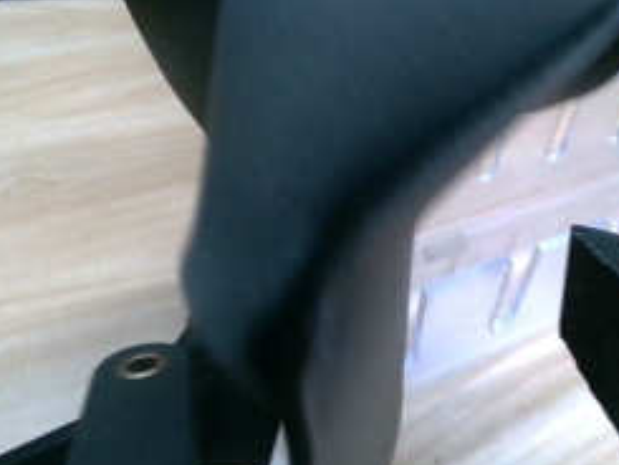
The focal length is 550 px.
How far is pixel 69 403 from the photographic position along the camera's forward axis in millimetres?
220

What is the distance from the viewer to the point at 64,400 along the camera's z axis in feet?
0.72

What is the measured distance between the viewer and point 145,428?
5.9cm

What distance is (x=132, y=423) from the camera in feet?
0.20

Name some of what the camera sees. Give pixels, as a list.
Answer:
- sock (354, 175)

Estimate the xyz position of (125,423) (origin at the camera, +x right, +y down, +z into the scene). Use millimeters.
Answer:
(-19, 20, 60)

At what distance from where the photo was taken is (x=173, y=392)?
0.07 m

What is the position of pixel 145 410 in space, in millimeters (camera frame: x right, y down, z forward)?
(-17, 19, 62)

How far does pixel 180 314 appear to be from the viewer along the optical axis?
28.3cm

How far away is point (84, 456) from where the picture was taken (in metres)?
0.06

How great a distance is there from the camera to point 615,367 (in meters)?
0.08
